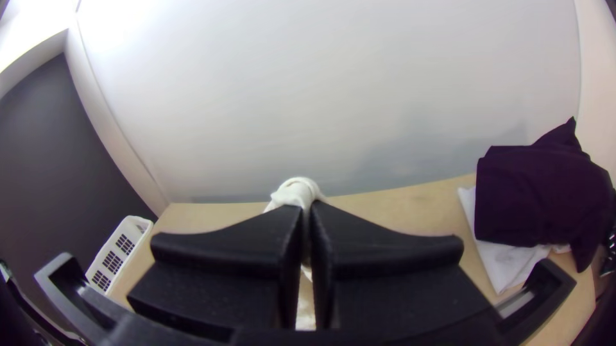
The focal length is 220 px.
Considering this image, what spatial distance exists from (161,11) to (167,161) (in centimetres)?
64.0

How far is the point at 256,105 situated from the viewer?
0.555m

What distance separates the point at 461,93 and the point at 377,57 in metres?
0.208

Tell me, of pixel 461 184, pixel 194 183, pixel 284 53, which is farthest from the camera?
pixel 194 183

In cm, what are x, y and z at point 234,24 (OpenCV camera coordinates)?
(-17.4, -28.7, 43.9)

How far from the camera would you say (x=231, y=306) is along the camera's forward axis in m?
0.030

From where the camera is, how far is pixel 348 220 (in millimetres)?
67

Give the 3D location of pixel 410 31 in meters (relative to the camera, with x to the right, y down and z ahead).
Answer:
(0.202, -0.227, 0.358)

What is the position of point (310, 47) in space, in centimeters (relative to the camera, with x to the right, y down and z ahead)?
(0.5, -21.1, 43.5)

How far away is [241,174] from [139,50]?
1.942ft

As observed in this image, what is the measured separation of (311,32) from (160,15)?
471 millimetres

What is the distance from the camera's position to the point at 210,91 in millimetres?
566

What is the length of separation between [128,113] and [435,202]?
3.861 feet

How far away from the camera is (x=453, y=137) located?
451 millimetres

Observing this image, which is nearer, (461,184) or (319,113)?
(461,184)

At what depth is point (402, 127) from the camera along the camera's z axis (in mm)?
480

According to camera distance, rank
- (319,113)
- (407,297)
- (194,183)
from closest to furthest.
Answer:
(407,297) → (319,113) → (194,183)

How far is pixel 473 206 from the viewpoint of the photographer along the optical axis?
10.71 inches

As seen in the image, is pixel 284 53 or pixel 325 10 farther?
pixel 284 53

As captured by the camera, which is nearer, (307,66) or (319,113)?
(307,66)

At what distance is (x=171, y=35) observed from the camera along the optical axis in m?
0.488

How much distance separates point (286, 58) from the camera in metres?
0.462

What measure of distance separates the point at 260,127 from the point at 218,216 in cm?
28.7
